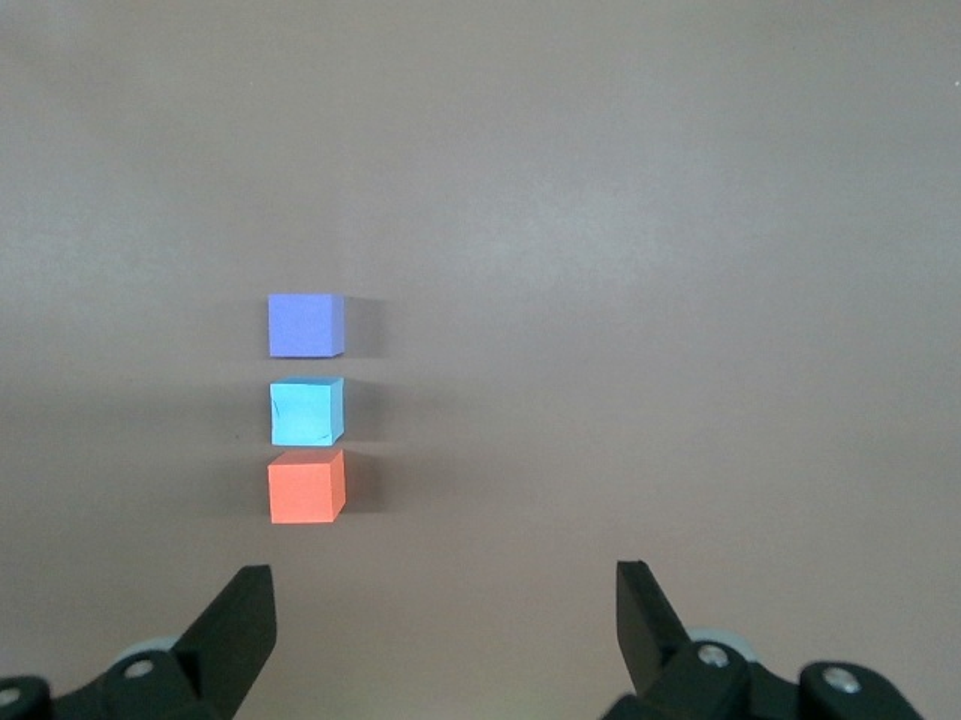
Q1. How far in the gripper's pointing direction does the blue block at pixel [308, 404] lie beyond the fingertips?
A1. 40.2 cm

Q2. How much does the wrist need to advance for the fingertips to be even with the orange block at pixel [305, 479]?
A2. 40.2 cm

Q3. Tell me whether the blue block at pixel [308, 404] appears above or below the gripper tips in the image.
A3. above

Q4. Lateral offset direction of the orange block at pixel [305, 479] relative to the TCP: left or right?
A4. left

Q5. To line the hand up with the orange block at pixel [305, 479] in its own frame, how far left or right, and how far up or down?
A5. 16.2 cm to the left; 10.3 cm down

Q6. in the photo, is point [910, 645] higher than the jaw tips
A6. no

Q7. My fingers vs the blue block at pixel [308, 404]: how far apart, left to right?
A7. 15.6 cm to the left

